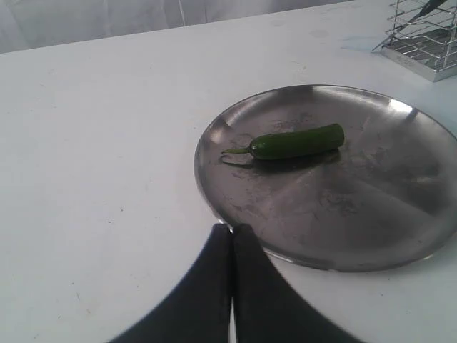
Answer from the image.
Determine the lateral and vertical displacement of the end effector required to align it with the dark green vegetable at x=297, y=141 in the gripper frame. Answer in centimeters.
7.0 cm to the right, then 4.1 cm down

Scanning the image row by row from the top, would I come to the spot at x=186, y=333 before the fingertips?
no

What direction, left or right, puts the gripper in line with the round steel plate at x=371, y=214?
right

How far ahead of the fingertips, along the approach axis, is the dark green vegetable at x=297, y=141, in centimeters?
24.0 cm

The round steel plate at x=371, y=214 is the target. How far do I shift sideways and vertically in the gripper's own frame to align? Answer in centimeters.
12.2 cm to the right, then 8.2 cm down

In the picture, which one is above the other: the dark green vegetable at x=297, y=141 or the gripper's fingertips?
the dark green vegetable at x=297, y=141

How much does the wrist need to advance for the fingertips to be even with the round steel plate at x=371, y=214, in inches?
6.5 in

